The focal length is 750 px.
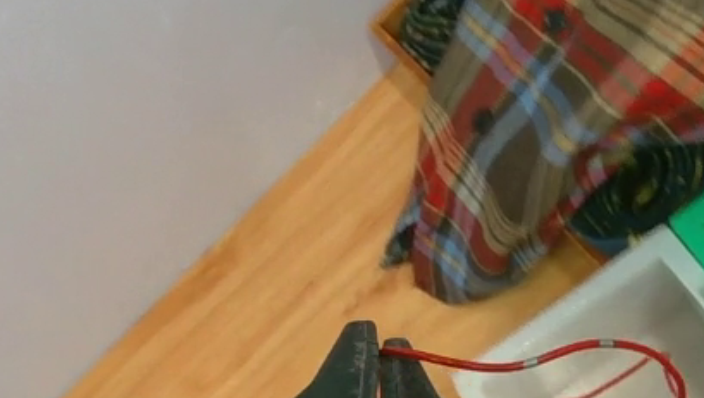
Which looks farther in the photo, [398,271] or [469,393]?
[398,271]

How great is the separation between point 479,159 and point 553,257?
3.29 inches

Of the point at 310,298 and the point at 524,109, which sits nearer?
the point at 524,109

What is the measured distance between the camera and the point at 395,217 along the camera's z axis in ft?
1.631

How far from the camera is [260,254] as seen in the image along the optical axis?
55.0 cm

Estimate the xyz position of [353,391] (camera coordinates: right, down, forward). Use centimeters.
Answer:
(0.0, 2.8, 10.6)

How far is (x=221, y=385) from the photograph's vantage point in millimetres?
524

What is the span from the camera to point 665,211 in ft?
1.187

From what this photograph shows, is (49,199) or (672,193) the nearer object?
(672,193)

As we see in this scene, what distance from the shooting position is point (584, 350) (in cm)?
36.3

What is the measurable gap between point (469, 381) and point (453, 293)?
0.097 m

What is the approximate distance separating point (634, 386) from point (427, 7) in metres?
0.257

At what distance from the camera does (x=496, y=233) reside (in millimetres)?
359

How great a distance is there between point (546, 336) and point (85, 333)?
0.384 meters

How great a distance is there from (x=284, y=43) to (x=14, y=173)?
0.186 meters

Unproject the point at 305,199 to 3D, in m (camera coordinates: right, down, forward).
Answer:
(-0.033, 0.001, 0.547)

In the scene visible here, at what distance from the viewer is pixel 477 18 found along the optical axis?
0.396 meters

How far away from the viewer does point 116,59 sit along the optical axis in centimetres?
44.6

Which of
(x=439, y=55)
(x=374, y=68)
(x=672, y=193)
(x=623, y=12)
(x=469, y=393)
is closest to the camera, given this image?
(x=623, y=12)

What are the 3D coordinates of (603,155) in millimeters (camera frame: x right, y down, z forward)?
(113, -19, 330)

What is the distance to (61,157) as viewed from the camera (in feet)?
1.543

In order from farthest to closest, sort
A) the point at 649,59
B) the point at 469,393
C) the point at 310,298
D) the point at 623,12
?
the point at 310,298, the point at 469,393, the point at 623,12, the point at 649,59

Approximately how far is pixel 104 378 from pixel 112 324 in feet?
0.147
